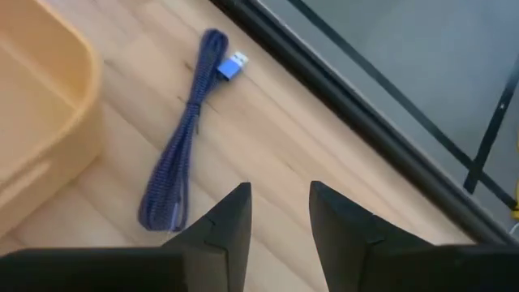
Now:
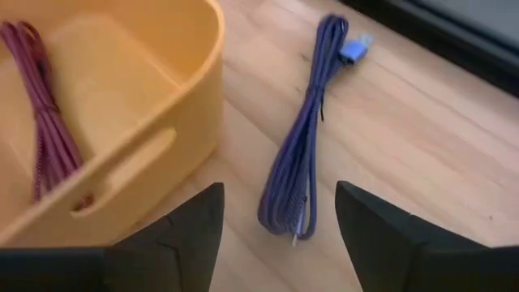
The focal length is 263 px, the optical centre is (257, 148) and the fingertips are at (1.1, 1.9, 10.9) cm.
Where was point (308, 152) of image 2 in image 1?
[182, 161]
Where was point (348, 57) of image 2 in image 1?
[224, 75]
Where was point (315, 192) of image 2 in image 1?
[188, 193]
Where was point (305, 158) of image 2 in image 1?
[179, 166]
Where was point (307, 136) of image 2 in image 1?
[183, 149]
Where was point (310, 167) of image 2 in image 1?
[184, 174]
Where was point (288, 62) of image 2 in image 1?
[172, 70]
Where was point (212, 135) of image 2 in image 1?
[91, 149]
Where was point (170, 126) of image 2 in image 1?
[46, 161]
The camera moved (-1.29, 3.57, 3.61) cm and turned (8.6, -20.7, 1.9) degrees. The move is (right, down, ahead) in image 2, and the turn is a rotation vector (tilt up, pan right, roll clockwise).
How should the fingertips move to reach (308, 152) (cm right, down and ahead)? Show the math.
Same point in image 1: (182, 161)
Lens distortion: small
Without the rotation = (182, 161) rotated by (-8.6, 20.7, -1.9) degrees = (280, 201)
Shift in y = 201 - 152 = 49 px
Pixels from centre = 201 - 148 = 53 px
Depth = (focal length * move down - pixels from centre * move ahead) / shift = (263 * 3.57 - 53 * 3.61) / 49 = (938.91 - 191.33) / 49 = 747.58 / 49 = 15.3 cm
Right of the camera = (x - centre x) * depth / focal length = (308 - 257) * 15.3 / 263 = 3.0 cm
Down from the camera = (y - centre y) * depth / focal length = (152 - 148) * 15.3 / 263 = 0.2 cm
From the fingertips = (right, down, depth) - fingertips = (3.0, 0.2, 15.3) - (1.1, 1.9, 10.9) = (1.9, -1.7, 4.4) cm
Between the fingers? no
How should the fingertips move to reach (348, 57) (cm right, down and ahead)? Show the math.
Same point in image 1: (224, 75)
Lens distortion: small
Without the rotation = (224, 75) rotated by (-8.6, 20.7, -1.9) degrees = (318, 115)
Shift in y = 115 - 57 = 58 px
Pixels from centre = 115 - 148 = -33 px
Depth = (focal length * move down - pixels from centre * move ahead) / shift = (263 * 3.57 - (-33) * 3.61) / 58 = (938.91 - (-119.13)) / 58 = 1058.04 / 58 = 18.2 cm
Right of the camera = (x - centre x) * depth / focal length = (348 - 257) * 18.2 / 263 = 6.3 cm
Down from the camera = (y - centre y) * depth / focal length = (57 - 148) * 18.2 / 263 = -6.3 cm
From the fingertips = (right, down, depth) - fingertips = (6.3, -6.3, 18.2) - (1.1, 1.9, 10.9) = (5.2, -8.2, 7.3) cm
Between the fingers? no
